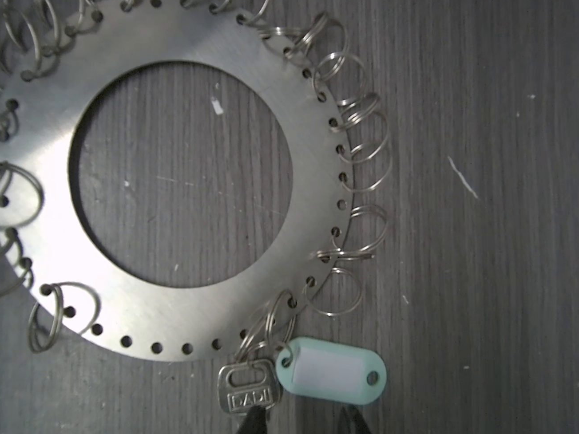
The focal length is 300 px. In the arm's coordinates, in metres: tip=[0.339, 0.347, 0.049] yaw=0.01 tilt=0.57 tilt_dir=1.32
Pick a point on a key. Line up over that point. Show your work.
Key: pixel (250, 392)
Where the gripper would land: (290, 385)
Error right in the image: about -0.016 m
Error up in the image: about -0.002 m
Image right, in the arm's axes = (cos(yaw), sin(yaw)) = (cos(0.01), sin(0.01)) = (1.000, 0.010)
Image up, in the arm's axes = (-sin(yaw), cos(yaw)) = (-0.010, 1.000)
Move = error right * image right + error up * image up = -0.016 * (1.000, 0.010) + (-0.002) * (-0.010, 1.000) = (-0.016, -0.002) m
Goal = tip + move = (0.339, 0.347) + (-0.016, -0.002) = (0.323, 0.345) m
Length of the move = sqrt((-0.016)^2 + (-0.002)^2) = 0.016 m
Lined up already (within 0.02 m)? 0.016 < 0.02, so yes
